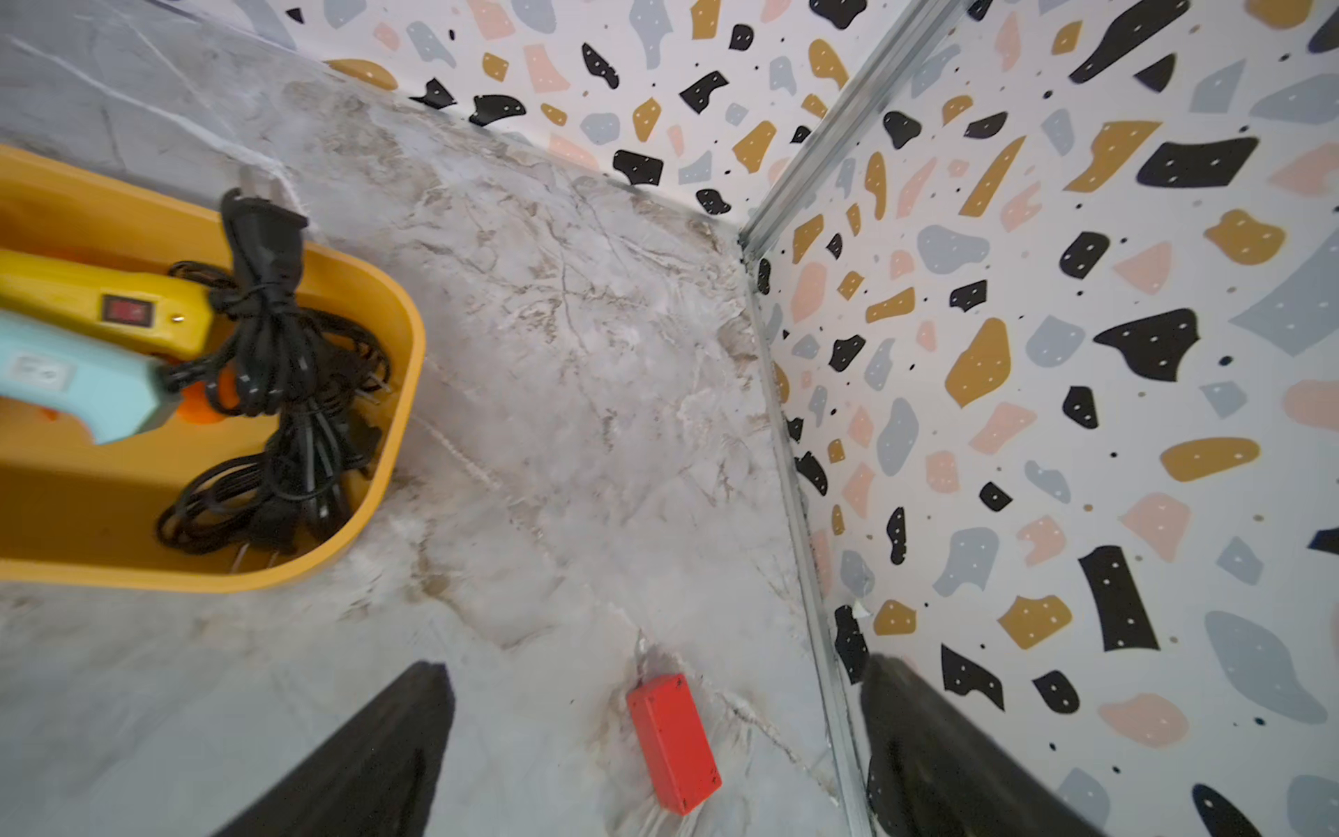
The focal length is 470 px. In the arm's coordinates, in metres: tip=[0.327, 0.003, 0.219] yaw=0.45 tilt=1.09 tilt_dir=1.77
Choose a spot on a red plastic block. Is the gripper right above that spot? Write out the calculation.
Red plastic block: at (681, 762)
Spot straight below the gripper: (497, 716)
Offset right in the picture ~ 0.097 m
Offset up in the picture ~ -0.019 m
Picture right, in the arm's axes = (cos(yaw), sin(yaw)) = (cos(0.45), sin(0.45)) = (0.900, 0.435)
Picture up, in the arm's axes = (-sin(yaw), cos(yaw)) = (-0.435, 0.900)
Move = offset right * picture right + offset up * picture up = 0.097 * (0.900, 0.435) + (-0.019) * (-0.435, 0.900) = (0.096, 0.025) m
Target = tip + move = (0.327, 0.003) + (0.096, 0.025) = (0.423, 0.028) m
Length of the move = sqrt(0.096**2 + 0.025**2) = 0.099 m
Lined up (within 0.02 m)? 0.099 >= 0.02, so no
